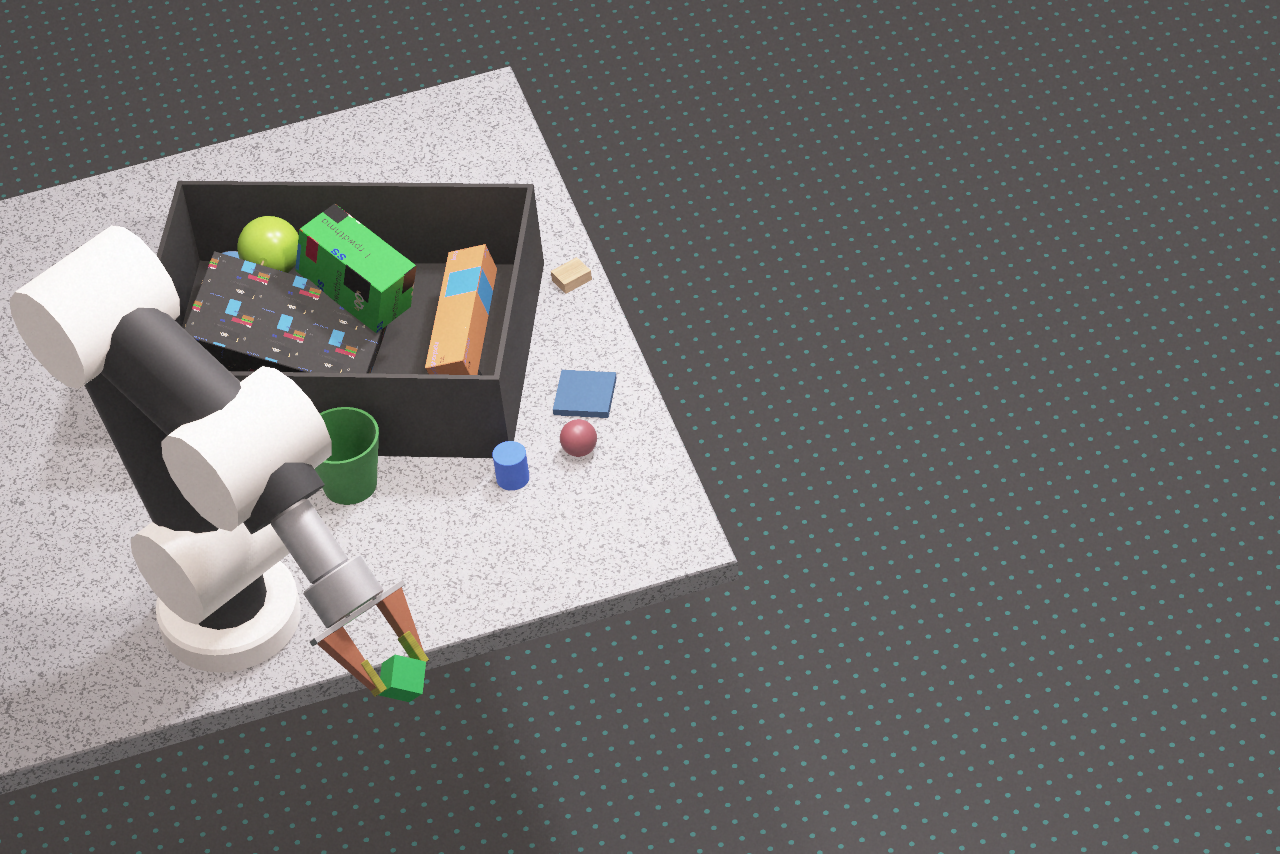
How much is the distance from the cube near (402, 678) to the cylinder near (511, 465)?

1.3ft

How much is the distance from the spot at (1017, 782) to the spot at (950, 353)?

2.5ft

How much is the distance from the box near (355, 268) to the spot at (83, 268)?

1.5ft

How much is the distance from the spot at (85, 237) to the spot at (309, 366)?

1.4ft

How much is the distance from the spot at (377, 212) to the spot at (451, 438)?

1.1ft

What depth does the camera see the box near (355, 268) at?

11.7ft

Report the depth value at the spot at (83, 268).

10.4ft

